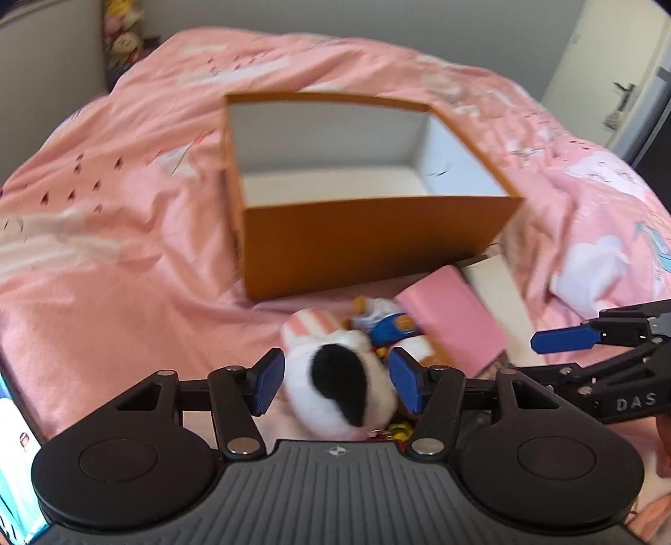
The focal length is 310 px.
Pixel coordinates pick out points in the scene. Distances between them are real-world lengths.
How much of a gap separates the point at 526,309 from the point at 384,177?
27.2 centimetres

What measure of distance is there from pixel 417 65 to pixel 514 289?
2.025ft

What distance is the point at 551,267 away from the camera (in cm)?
34.6

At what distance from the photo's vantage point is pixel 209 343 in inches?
9.92

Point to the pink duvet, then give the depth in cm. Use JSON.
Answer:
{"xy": [125, 260], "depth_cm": 25.6}

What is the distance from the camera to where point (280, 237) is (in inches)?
8.90

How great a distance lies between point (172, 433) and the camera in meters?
0.060

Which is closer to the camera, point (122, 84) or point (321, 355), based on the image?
point (321, 355)

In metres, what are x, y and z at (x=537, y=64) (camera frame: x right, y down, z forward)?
(1.591, -1.721, 1.655)

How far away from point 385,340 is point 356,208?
109 mm

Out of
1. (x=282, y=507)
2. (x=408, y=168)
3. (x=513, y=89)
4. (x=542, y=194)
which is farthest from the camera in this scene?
(x=513, y=89)

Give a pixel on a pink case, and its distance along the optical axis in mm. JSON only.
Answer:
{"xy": [453, 318], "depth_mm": 276}

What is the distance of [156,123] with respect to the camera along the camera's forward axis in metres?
0.371

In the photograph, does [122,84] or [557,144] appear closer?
[122,84]

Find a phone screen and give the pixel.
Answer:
(13,473)

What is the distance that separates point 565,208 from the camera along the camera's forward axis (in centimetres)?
35.9

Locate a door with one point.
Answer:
(607, 75)

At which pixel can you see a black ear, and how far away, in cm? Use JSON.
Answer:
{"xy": [339, 385], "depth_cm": 18.2}

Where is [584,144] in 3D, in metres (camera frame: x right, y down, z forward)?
(0.559, -0.308, 0.496)

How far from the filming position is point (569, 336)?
0.188m

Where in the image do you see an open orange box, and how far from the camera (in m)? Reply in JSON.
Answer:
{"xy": [377, 239], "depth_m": 0.268}

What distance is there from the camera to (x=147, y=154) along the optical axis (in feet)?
1.144

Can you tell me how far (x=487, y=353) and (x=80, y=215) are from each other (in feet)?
1.430
